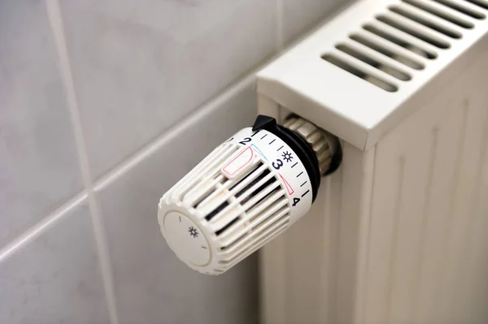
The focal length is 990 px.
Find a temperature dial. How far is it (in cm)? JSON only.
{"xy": [246, 192], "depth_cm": 44.7}
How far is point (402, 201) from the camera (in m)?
0.522
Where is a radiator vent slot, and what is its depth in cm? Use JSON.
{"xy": [359, 73], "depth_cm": 50.9}
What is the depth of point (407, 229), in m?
0.546
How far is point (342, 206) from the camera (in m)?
0.499
